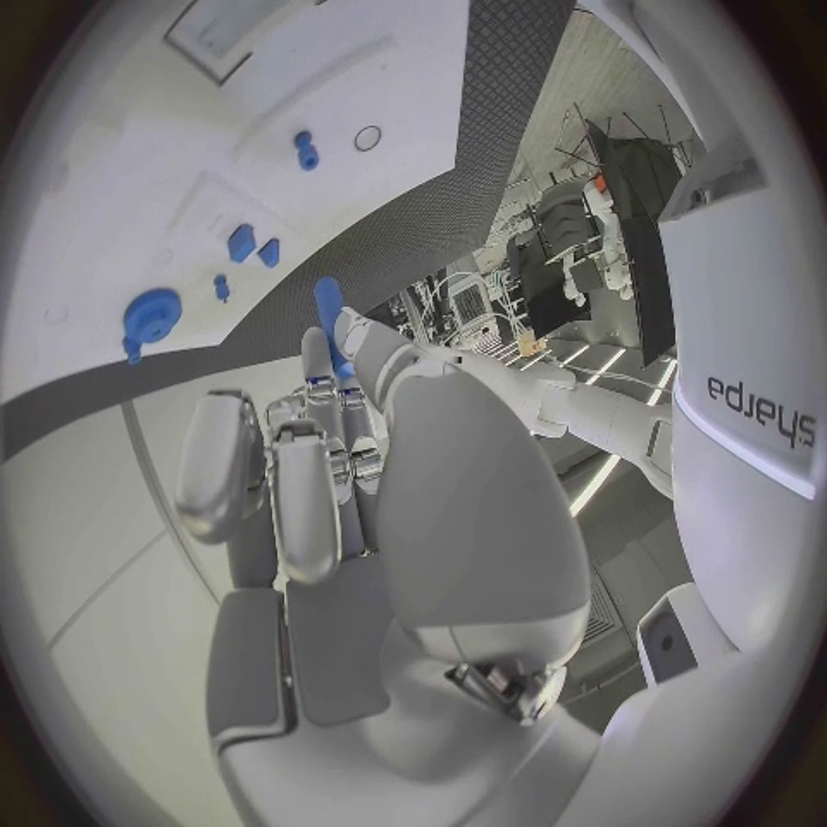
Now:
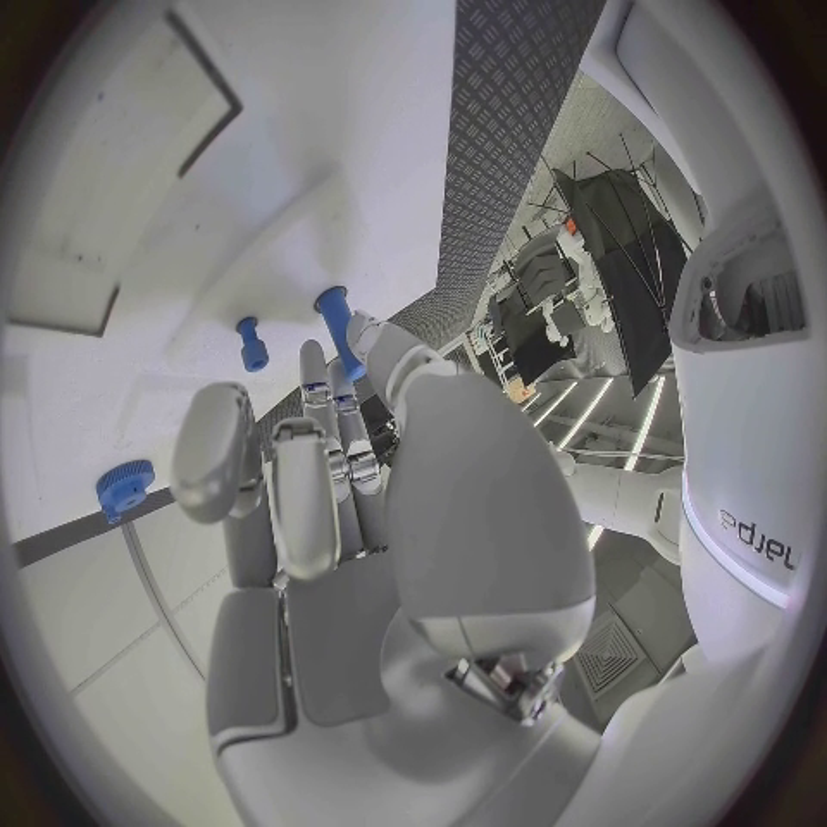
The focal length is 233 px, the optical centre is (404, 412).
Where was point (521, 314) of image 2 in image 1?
[539, 264]
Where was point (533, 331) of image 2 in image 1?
[550, 285]
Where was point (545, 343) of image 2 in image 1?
[561, 299]
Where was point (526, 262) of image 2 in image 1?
[549, 207]
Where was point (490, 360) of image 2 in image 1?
[503, 308]
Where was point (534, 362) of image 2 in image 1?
[549, 316]
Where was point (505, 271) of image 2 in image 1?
[528, 216]
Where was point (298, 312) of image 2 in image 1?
[342, 143]
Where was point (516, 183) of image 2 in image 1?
[525, 83]
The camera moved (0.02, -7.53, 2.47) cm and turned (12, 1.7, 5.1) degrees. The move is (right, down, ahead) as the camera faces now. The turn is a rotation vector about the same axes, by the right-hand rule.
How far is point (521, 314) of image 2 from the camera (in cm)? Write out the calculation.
Same point in image 1: (539, 264)
Lens distortion: too large to triangulate
Depth: about 235.6 cm
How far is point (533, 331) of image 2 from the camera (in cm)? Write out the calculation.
Same point in image 1: (550, 285)
Lens distortion: too large to triangulate
Depth: about 244.4 cm
